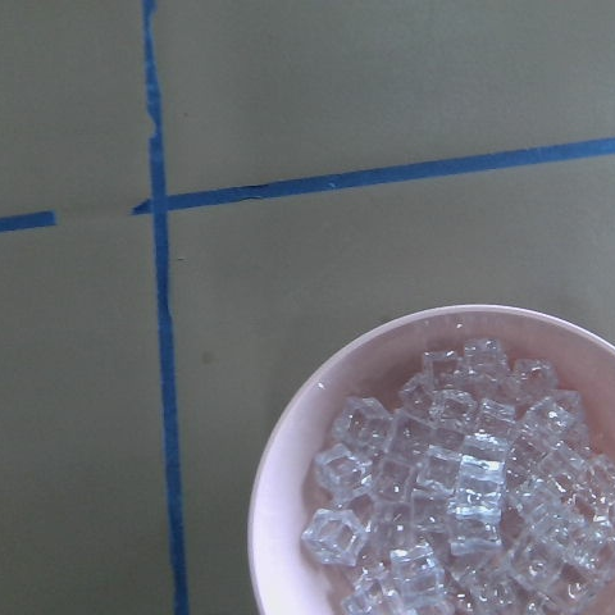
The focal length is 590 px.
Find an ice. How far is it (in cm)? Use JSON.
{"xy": [335, 534], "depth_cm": 30.9}
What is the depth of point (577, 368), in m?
0.289
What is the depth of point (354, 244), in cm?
37.0
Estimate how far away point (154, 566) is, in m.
0.367
